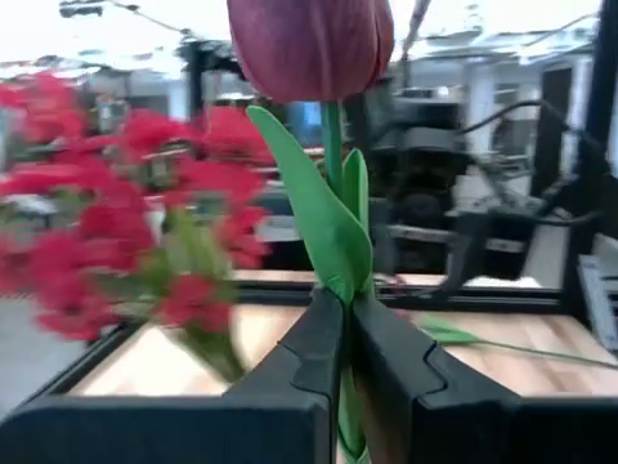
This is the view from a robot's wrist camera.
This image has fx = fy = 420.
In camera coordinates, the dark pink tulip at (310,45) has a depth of 91 mm.
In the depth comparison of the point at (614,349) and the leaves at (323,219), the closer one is the leaves at (323,219).
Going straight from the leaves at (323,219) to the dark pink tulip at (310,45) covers 40 mm.
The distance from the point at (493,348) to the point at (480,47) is 5031 mm.
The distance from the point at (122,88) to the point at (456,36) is 3863 mm.
